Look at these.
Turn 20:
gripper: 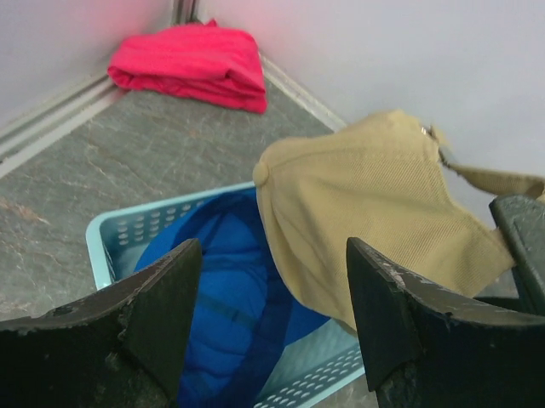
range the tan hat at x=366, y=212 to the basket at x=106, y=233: 22.4 cm
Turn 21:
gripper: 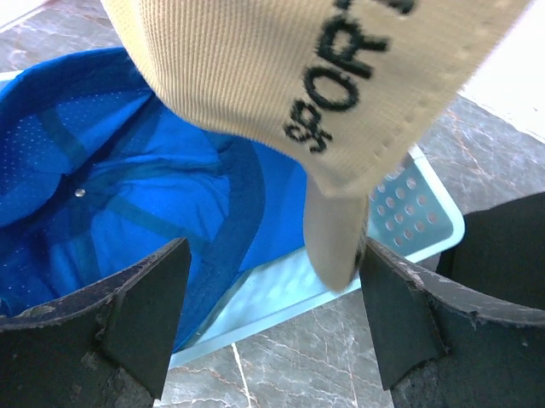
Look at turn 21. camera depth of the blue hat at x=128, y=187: 27.5 cm
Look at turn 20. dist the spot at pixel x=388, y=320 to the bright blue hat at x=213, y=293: 29.2 cm
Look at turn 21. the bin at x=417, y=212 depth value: 24.8 cm
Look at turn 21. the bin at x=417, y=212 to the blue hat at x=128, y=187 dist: 23.1 cm
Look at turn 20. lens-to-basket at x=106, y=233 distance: 29.0 cm
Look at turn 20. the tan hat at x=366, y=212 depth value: 19.5 cm
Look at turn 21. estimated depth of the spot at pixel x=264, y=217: 27.7 cm
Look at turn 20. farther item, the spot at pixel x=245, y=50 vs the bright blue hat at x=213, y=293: the spot at pixel x=245, y=50
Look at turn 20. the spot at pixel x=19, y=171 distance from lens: 34.7 cm
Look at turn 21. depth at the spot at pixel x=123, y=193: 27.2 cm
